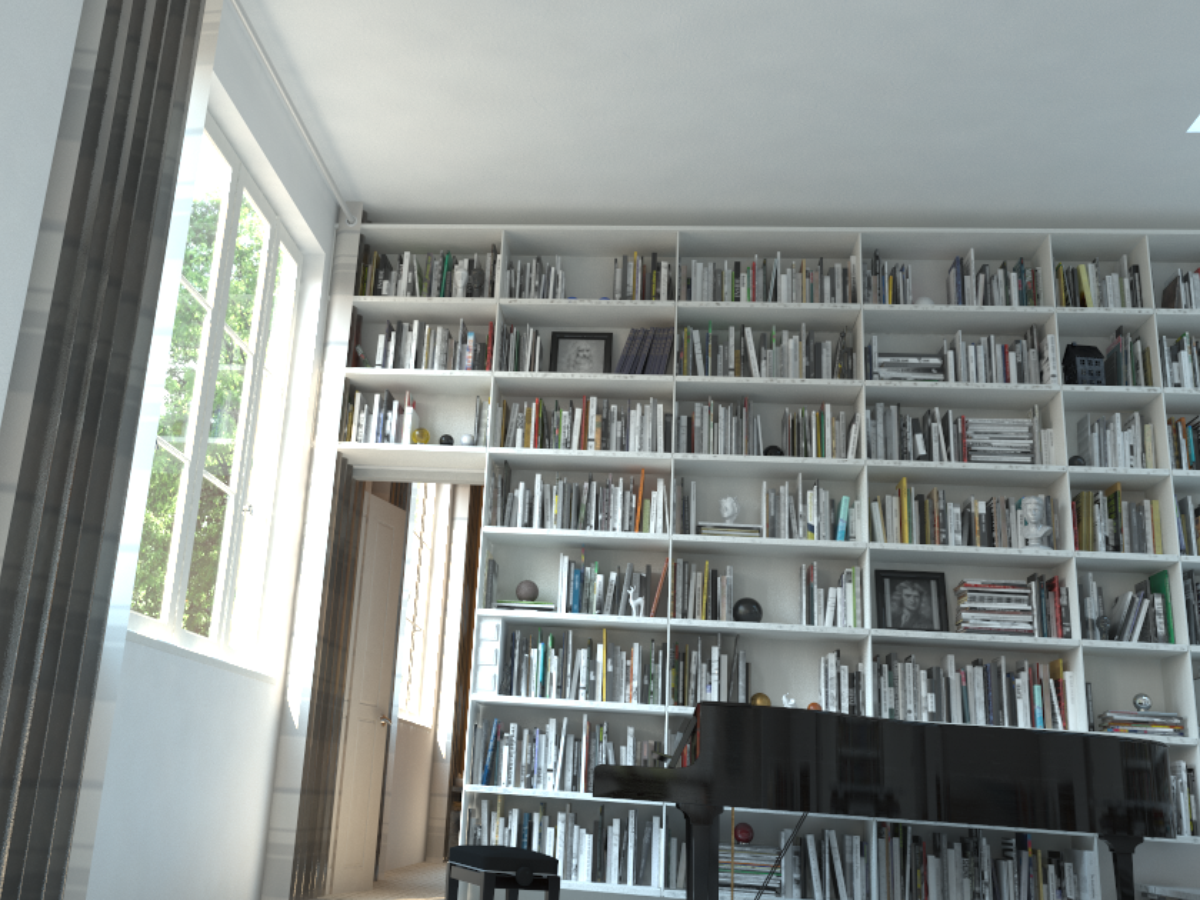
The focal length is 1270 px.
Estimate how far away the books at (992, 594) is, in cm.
551.6
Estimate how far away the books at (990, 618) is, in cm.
548.9
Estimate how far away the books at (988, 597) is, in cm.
551.4
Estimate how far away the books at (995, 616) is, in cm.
549.0
